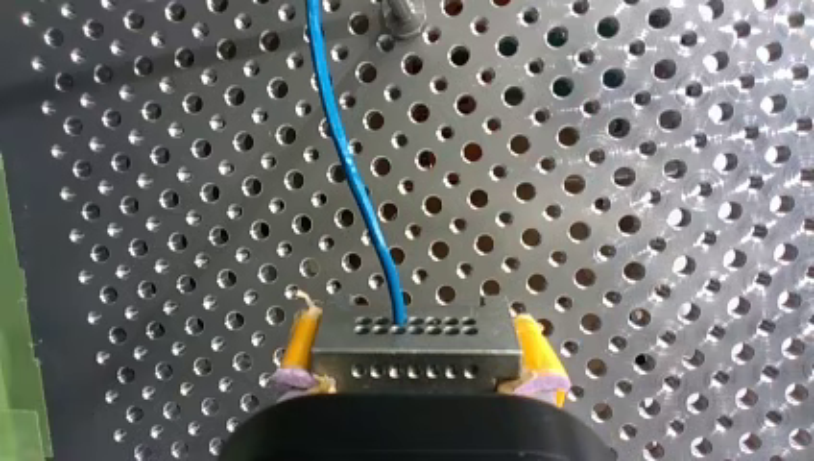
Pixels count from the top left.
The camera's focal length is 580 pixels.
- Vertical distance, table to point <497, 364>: 14.1 centimeters
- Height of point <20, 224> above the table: 0.0 centimeters
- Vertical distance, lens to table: 24.7 centimeters
